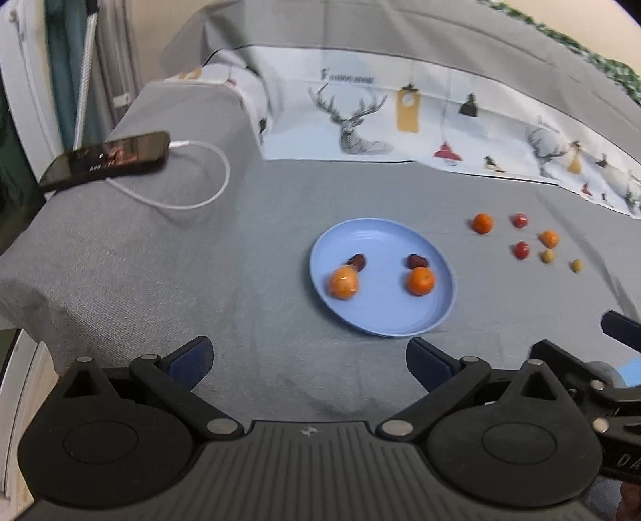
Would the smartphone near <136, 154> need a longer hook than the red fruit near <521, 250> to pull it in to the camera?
No
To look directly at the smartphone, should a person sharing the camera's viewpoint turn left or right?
Left
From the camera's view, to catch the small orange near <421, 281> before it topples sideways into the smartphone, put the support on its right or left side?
Left
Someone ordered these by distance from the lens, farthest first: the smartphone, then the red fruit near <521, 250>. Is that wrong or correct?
Wrong
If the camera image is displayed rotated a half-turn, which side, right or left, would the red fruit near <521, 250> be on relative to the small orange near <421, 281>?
Left
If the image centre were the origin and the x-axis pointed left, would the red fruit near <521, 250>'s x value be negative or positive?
Negative
